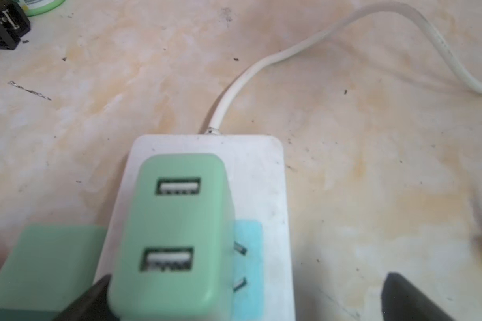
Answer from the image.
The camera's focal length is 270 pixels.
Q: What lateral and vertical jog brings the TCP onto the line toward the white power strip at 249,153, in millimetres? Use signs: + is right and up.
A: 1, 22
Q: The white power strip at 249,153 — how far ahead of the fingertips along the approach axis, in millimetres?
A: 53
Q: right of the claw: the teal-based plug at 170,288? (yes/no)
A: No.
